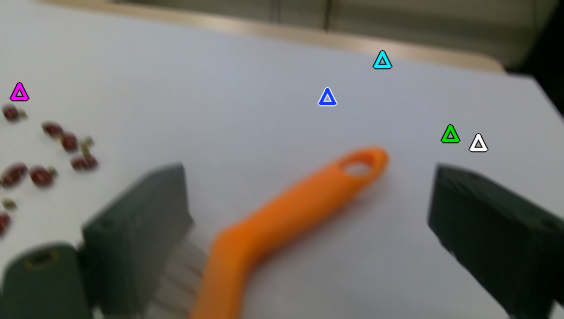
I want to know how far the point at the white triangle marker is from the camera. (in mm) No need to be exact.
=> The depth of the point at the white triangle marker is 205 millimetres.
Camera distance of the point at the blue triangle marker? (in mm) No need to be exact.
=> From the viewpoint of this photo, the point at the blue triangle marker is 243 millimetres away.
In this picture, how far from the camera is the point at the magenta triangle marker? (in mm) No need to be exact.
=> The distance between the lens and the point at the magenta triangle marker is 234 millimetres.
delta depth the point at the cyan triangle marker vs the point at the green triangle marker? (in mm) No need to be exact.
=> The difference in camera distance, the point at the cyan triangle marker minus the point at the green triangle marker, is 84 millimetres.
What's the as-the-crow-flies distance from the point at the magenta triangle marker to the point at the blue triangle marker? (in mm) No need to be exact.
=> The point at the blue triangle marker lies at a distance from the point at the magenta triangle marker of about 252 millimetres.
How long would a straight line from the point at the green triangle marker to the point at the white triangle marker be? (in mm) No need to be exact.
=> The segment joining the point at the green triangle marker and the point at the white triangle marker has a length of 19 millimetres.
